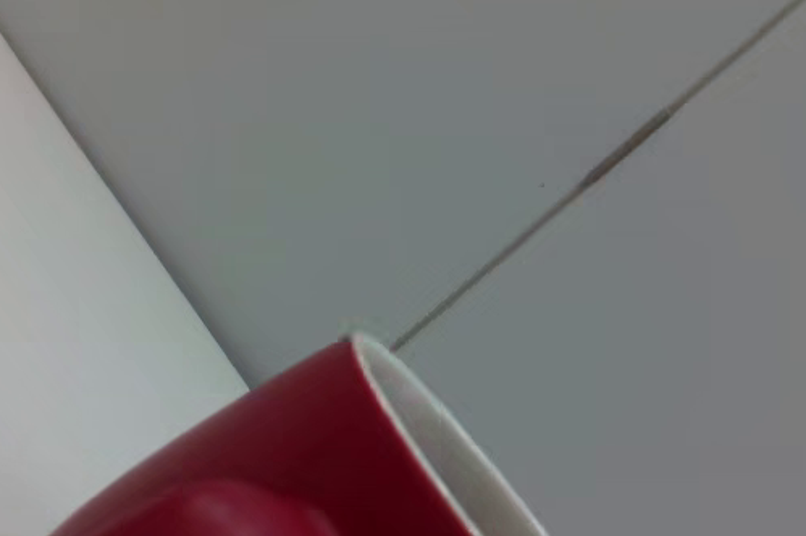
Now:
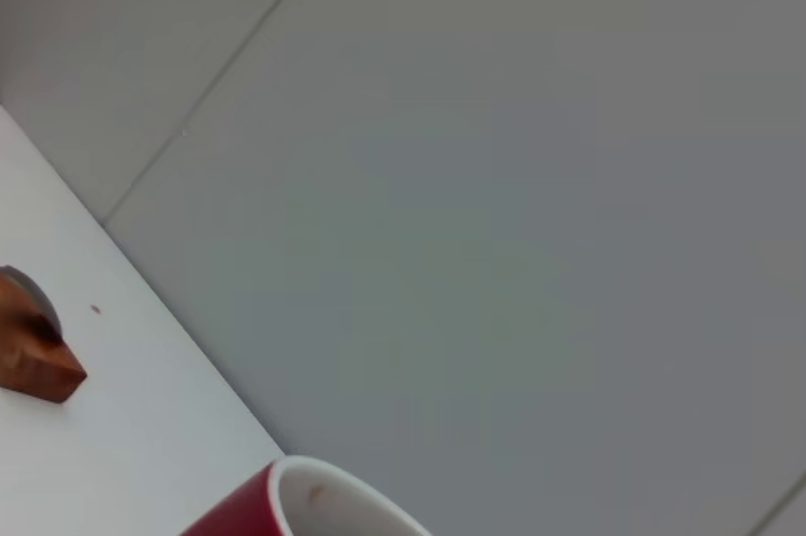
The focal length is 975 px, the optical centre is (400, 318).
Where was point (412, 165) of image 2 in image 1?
out of view
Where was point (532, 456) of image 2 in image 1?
[330, 178]
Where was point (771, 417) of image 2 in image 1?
[543, 156]
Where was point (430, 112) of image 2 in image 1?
out of view
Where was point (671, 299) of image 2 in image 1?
[476, 42]
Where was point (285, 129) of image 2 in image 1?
out of view
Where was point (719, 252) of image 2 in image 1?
[526, 3]
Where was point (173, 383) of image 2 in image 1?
out of view
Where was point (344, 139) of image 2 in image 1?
out of view
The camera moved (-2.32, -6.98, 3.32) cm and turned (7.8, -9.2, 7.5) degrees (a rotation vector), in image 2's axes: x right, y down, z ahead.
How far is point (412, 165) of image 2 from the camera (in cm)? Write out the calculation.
Match in image 1: out of view, so can't triangulate
Estimated depth: about 55.1 cm
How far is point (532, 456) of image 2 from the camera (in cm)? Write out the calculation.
Match in image 1: (330, 178)
Lens distortion: small
Corrected for the turn = (330, 178) rotated by (-7.8, 9.2, -7.5) degrees = (478, 312)
Parallax in y = 312 - 456 = -144 px
Pixels from centre = 312 - 318 = -6 px
Depth = (focal length * move down - pixels from centre * move ahead) / parallax = (975 * (-6.98) - (-6) * 3.32) / (-144) = (-6805.5 - (-19.92)) / (-144) = -6785.58 / (-144) = 47.1 cm
